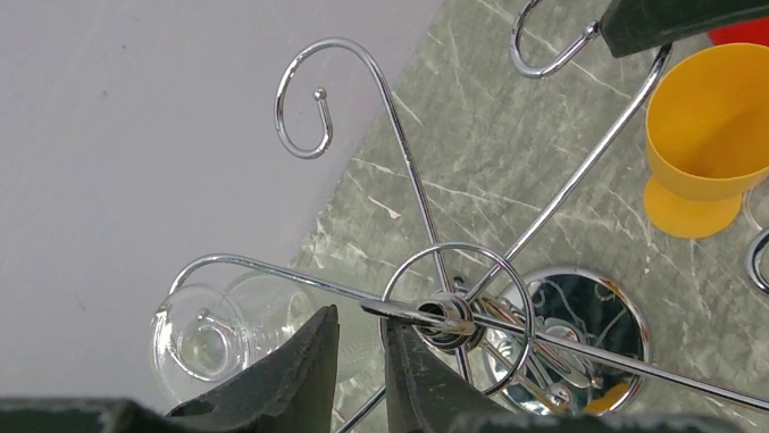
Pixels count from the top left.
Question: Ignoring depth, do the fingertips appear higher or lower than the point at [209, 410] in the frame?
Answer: higher

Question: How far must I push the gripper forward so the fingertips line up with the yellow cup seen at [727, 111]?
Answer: 21.6 cm

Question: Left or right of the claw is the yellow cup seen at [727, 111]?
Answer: right

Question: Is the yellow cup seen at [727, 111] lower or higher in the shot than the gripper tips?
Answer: higher

